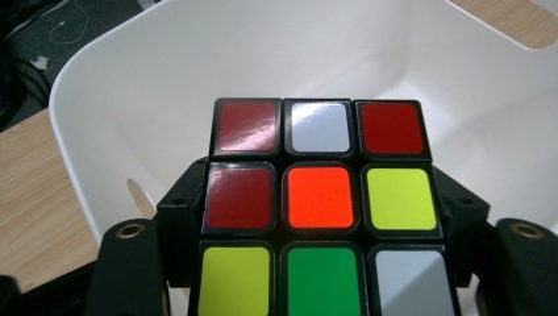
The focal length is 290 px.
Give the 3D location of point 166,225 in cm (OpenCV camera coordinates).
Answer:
(-2.8, 1.7, 7.0)

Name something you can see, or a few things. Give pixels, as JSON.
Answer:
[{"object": "puzzle cube", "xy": [319, 203]}]

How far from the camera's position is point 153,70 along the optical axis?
0.167 meters

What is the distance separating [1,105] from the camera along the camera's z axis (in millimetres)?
1144

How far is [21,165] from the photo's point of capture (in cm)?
29.2

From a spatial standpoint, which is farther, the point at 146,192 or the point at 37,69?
the point at 37,69

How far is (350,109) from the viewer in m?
0.081

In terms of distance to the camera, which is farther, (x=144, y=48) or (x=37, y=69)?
(x=37, y=69)

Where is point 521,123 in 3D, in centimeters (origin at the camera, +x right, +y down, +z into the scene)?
(17.9, -2.6, 20.9)

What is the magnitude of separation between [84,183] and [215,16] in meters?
0.117

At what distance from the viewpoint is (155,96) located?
17.9cm

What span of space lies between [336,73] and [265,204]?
9.54 inches

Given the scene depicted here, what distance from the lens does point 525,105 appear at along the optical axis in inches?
8.02

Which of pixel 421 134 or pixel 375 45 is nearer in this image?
pixel 421 134

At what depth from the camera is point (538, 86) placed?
7.55 inches

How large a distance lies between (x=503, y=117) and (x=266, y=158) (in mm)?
232

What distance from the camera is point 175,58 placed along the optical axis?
0.171m

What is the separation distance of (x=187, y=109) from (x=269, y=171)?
15.0cm
